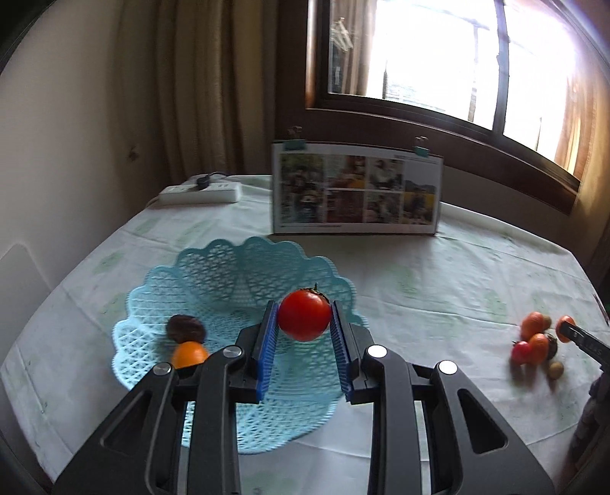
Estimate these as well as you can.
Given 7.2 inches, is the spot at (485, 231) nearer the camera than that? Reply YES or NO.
NO

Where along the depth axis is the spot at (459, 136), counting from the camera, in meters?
0.562 meters

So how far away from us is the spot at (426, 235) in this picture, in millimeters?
381 millimeters

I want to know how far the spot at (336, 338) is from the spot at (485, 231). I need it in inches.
19.6 inches

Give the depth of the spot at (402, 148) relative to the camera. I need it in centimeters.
65.7 centimeters

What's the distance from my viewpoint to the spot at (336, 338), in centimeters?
9.6 centimeters

